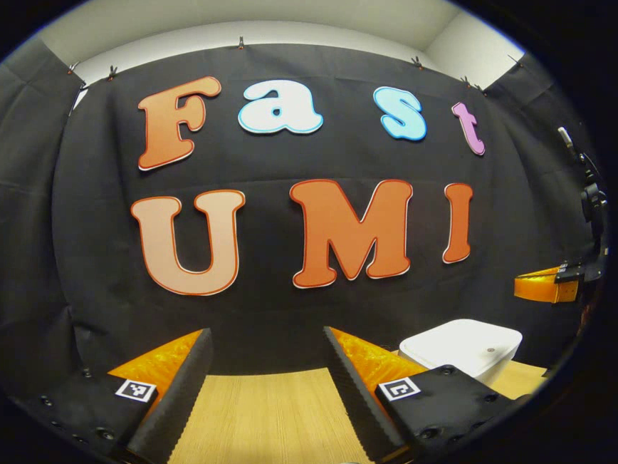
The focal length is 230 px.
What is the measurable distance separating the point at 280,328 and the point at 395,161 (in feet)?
1.91

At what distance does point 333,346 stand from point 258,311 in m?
0.43

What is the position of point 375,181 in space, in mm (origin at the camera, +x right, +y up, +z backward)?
(175, 145, -557)

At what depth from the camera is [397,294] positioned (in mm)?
586

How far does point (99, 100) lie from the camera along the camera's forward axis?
36.7 centimetres

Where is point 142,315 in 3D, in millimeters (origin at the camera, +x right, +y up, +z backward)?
(-419, -252, -434)

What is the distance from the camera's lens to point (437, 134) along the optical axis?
569 mm

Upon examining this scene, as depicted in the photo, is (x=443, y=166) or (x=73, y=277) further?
(x=443, y=166)

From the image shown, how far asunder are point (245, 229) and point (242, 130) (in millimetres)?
279

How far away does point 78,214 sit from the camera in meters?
0.36

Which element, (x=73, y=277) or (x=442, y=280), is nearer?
(x=73, y=277)

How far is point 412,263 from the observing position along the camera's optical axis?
0.59 metres

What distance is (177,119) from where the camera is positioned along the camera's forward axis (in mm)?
457

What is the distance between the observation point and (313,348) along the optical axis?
551 mm

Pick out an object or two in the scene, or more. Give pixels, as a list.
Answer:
- wooden table (265, 414)
- white desktop bin (461, 345)

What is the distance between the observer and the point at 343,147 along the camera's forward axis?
0.54 metres

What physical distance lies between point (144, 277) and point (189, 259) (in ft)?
0.47
